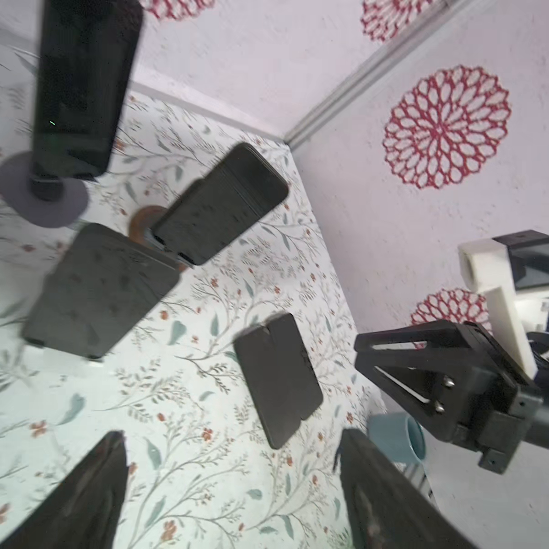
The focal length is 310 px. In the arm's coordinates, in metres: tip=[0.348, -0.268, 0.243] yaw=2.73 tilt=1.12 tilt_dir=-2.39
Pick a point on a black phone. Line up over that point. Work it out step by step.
Black phone: at (228, 201)
Where the gripper would land: (48, 453)
Gap right in the picture ≈ 0.078 m
Gap up in the picture ≈ 0.206 m
Picture right, in the arm's axes = (cos(yaw), sin(yaw)) = (cos(2.73), sin(2.73)) = (-0.916, 0.400)
Picture up, in the arm's axes = (-sin(yaw), cos(yaw)) = (-0.400, -0.916)
Move = gap right · picture right + gap up · picture up = 0.078 · (-0.916, 0.400) + 0.206 · (-0.400, -0.916) = (-0.154, -0.157) m
Goal = tip + move = (0.348, -0.268) + (-0.154, -0.157) = (0.194, -0.425) m
Distance to move = √((-0.154)² + (-0.157)²) = 0.220 m
Lined up to begin with (within 0.02 m)? 0.220 ≥ 0.02, so no
